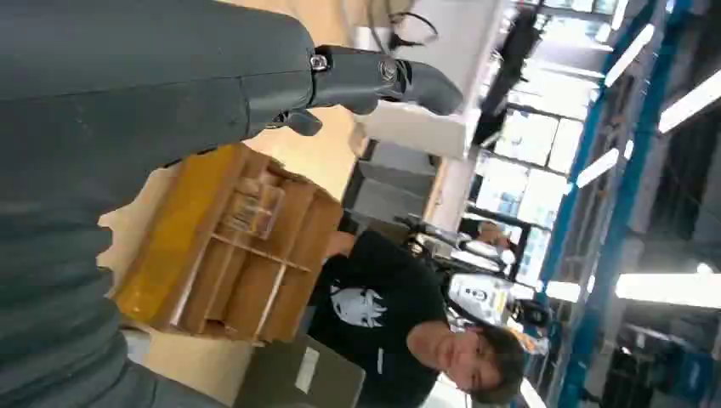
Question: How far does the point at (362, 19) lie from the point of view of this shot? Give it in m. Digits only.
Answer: 0.662

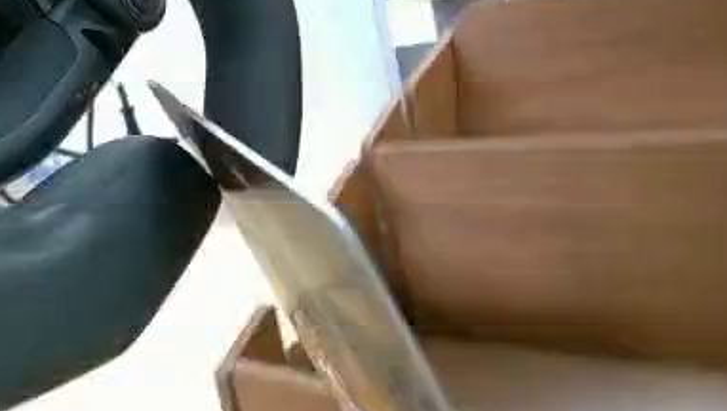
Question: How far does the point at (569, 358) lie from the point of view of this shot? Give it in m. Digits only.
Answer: 0.205

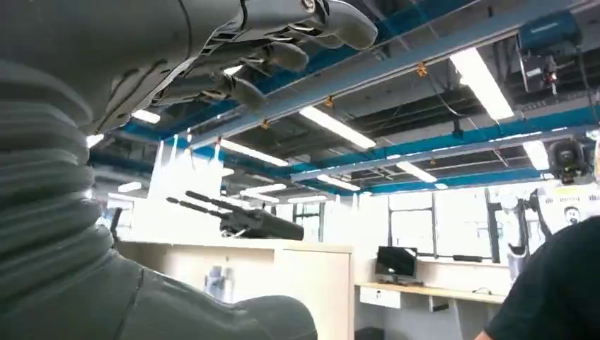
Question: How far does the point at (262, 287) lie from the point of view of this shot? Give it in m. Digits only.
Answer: 0.709

